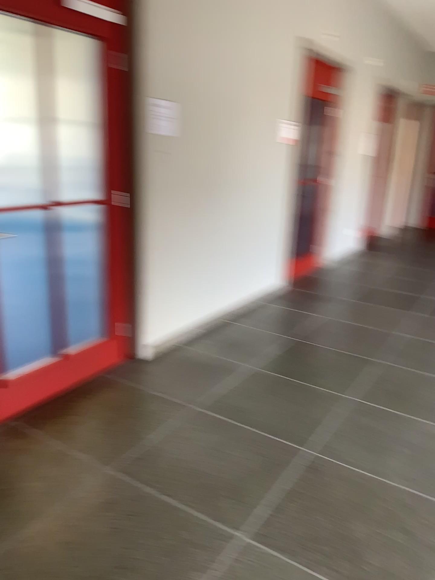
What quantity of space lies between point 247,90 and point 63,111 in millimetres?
1989

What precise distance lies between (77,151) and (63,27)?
2.02 feet

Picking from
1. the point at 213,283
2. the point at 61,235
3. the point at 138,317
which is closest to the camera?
the point at 61,235

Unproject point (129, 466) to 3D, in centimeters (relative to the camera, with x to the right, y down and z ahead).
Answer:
(-41, 82, 223)

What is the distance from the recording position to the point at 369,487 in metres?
2.18

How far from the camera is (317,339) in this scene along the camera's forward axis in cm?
388

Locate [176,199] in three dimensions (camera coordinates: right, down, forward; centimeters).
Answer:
(-30, -64, 349)

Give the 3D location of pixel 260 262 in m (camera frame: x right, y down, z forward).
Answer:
(0.43, -0.26, 4.95)

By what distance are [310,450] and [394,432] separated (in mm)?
516

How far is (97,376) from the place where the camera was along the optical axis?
10.0 ft

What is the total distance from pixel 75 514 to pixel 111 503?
148 millimetres

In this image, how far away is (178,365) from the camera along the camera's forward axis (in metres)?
3.31

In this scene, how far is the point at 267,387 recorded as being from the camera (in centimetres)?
305

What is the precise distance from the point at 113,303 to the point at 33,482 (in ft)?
4.26

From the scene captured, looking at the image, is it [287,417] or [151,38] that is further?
[151,38]

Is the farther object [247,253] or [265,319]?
[247,253]

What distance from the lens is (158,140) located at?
10.5 ft

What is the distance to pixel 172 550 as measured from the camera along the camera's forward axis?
5.85ft

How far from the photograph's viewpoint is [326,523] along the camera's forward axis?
6.41 ft

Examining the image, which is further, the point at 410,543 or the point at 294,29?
the point at 294,29

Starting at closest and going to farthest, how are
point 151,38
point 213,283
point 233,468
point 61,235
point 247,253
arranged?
point 233,468 < point 61,235 < point 151,38 < point 213,283 < point 247,253

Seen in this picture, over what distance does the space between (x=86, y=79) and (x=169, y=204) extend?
1025 mm

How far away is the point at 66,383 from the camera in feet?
9.41
